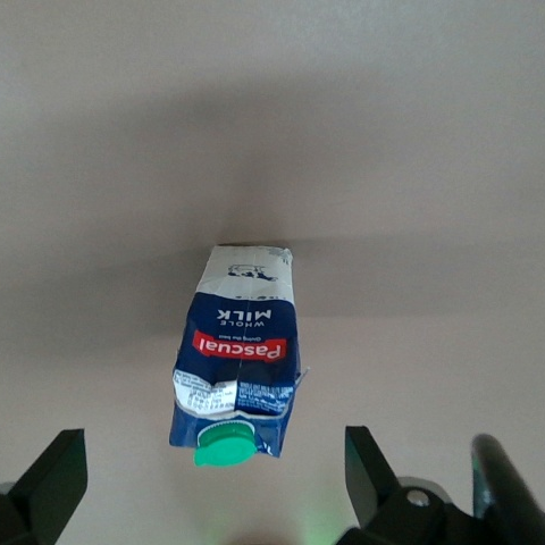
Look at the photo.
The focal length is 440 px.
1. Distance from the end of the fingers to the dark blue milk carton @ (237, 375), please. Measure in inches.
2.9 inches
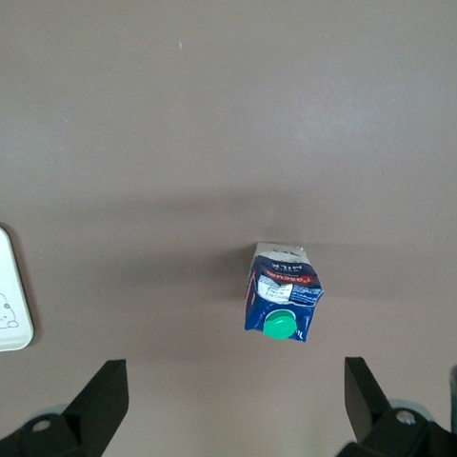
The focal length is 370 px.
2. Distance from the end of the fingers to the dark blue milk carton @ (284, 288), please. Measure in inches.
8.2 inches
